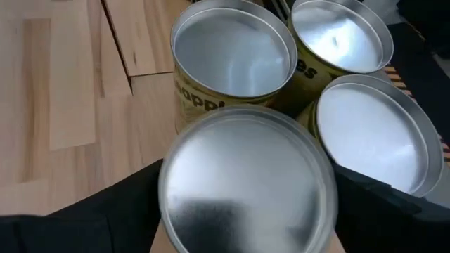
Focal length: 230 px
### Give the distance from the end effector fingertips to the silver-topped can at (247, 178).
25 millimeters.

